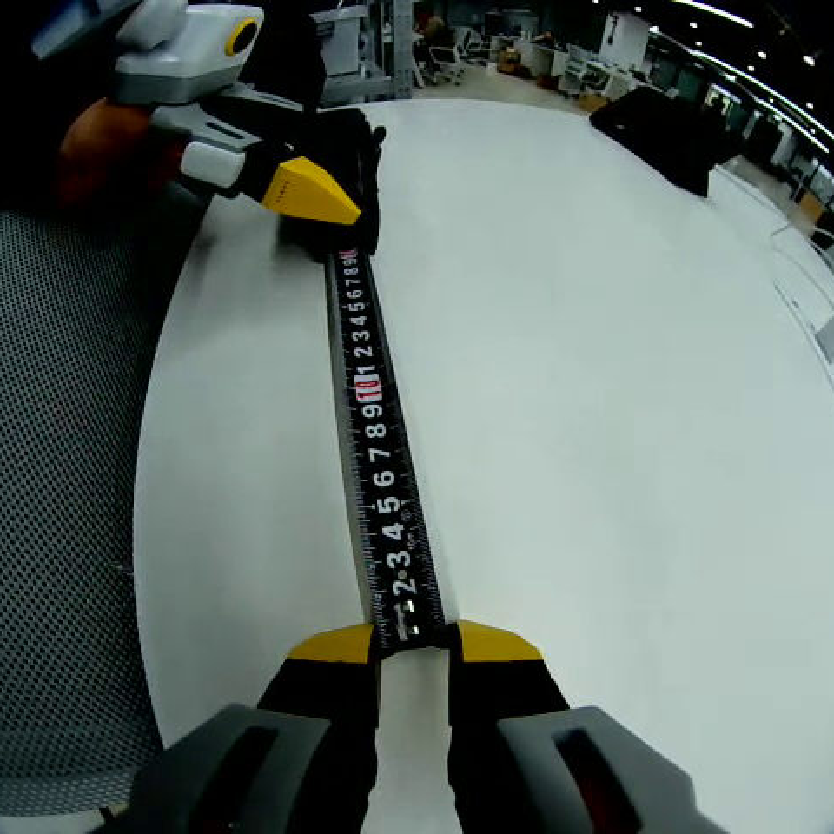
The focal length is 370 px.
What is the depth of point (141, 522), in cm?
13.5
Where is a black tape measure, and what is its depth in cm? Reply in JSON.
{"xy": [395, 548], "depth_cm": 11.7}
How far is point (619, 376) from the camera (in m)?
0.169
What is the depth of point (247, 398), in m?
0.160
